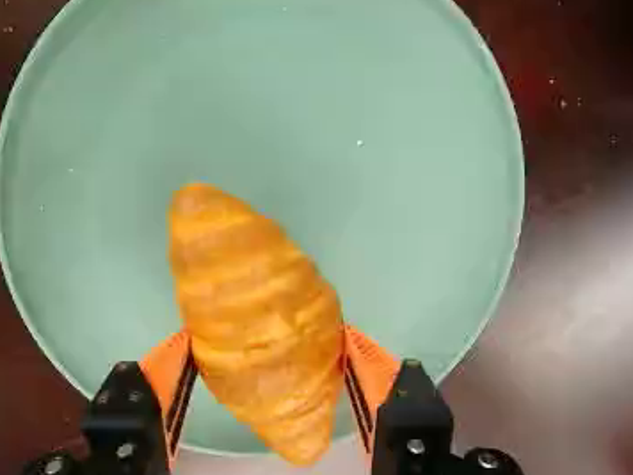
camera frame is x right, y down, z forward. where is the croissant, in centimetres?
[-0.4, 1.5, 15.9]
